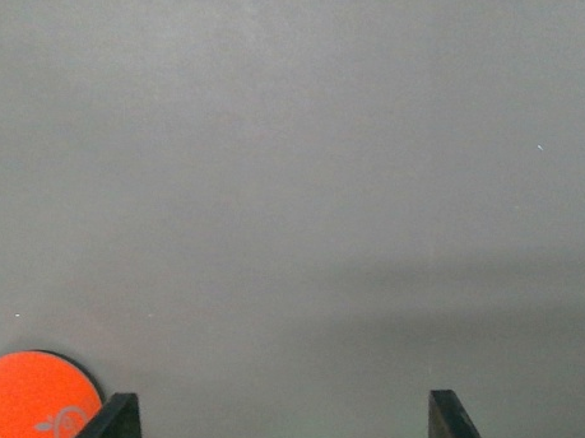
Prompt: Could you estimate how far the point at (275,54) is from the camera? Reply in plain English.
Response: From the look of it, the point at (275,54) is 23.5 inches from the camera.

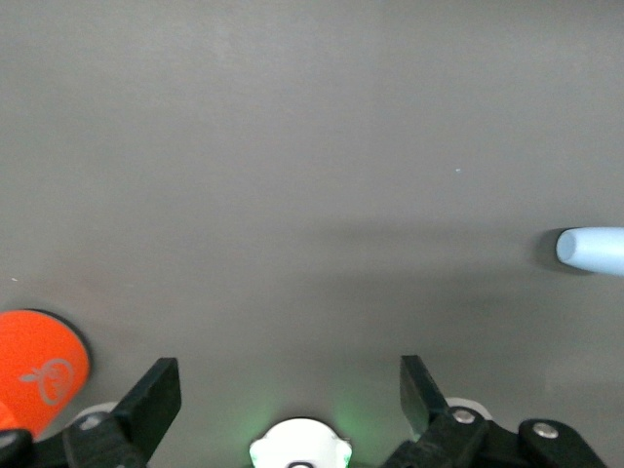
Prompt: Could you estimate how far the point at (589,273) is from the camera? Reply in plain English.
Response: From the look of it, the point at (589,273) is 24.6 inches from the camera.

